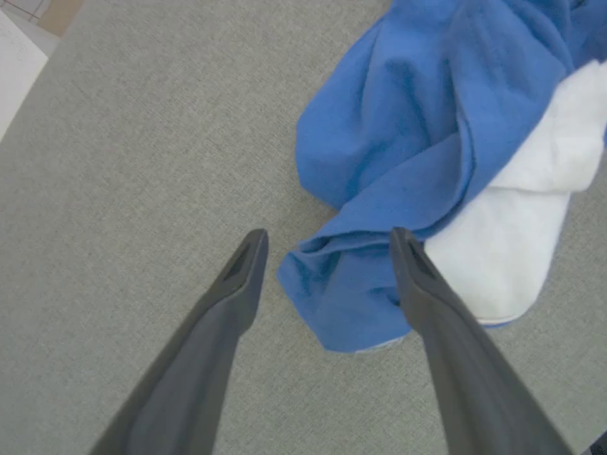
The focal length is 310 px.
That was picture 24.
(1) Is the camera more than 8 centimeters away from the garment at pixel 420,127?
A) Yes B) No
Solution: A
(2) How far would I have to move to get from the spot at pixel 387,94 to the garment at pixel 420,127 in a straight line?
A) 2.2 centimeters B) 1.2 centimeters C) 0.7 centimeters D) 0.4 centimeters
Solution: A
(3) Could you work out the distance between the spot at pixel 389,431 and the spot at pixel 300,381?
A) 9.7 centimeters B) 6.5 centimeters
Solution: B
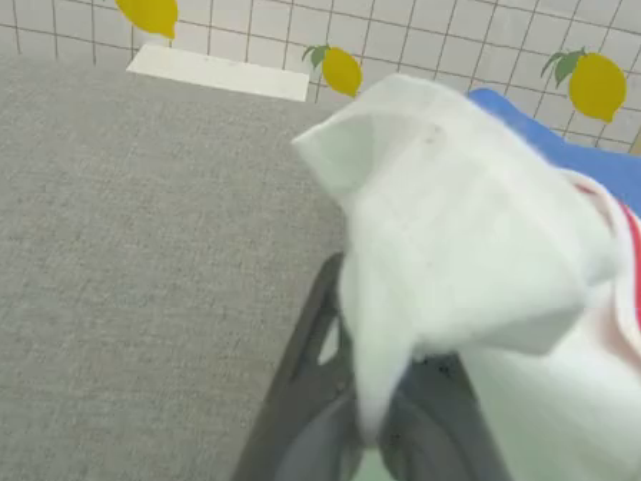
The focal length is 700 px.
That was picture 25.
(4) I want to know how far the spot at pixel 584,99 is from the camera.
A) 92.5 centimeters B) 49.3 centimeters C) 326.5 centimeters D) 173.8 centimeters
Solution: A
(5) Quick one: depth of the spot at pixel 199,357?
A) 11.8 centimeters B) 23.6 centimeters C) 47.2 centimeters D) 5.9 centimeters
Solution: B
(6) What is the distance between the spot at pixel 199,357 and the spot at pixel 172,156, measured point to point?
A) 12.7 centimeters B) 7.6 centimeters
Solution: A
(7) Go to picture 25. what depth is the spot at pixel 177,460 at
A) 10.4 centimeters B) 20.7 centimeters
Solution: B
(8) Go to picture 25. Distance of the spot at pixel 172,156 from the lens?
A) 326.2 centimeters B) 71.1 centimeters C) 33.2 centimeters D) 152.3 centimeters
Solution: C
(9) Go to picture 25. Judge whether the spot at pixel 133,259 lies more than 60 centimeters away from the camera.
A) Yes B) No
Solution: B
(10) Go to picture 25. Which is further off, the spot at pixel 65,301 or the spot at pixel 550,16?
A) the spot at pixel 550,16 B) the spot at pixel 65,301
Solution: A
